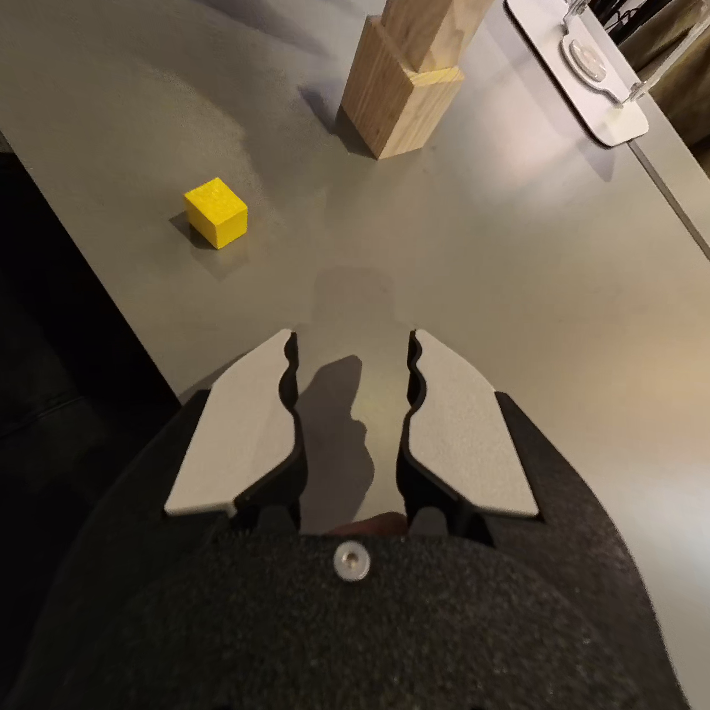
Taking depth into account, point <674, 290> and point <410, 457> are 434 millimetres apart.
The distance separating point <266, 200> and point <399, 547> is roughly 186 millimetres.
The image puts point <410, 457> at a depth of 71 millimetres.
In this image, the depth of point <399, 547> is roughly 51 millimetres.
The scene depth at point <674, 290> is 327 millimetres.
